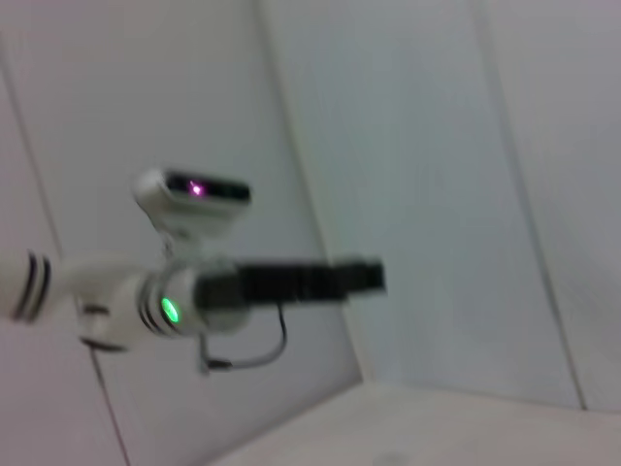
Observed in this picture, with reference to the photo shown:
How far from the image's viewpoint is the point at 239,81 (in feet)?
3.151

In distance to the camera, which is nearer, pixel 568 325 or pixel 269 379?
pixel 568 325

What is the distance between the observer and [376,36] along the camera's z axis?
783 mm

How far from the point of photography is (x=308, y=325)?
962 millimetres

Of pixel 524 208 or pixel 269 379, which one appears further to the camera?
pixel 269 379

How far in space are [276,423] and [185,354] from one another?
0.189m

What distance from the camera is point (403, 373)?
0.905 meters

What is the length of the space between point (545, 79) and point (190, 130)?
509 mm

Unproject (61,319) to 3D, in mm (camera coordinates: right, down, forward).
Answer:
(-332, 111, 771)

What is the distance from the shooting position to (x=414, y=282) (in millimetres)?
822

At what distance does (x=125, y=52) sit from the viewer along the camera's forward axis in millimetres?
848

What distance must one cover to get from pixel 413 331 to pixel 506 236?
222mm

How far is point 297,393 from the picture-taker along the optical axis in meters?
0.951

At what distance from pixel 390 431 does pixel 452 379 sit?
129 mm

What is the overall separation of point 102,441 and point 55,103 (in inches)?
17.78

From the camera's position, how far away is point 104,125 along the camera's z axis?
810 millimetres

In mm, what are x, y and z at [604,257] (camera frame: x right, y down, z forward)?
(299, 24, 616)

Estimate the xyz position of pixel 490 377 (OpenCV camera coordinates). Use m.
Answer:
(0.225, 0.186, 0.769)

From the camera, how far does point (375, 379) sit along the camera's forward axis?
96.5cm

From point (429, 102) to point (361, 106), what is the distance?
123 millimetres
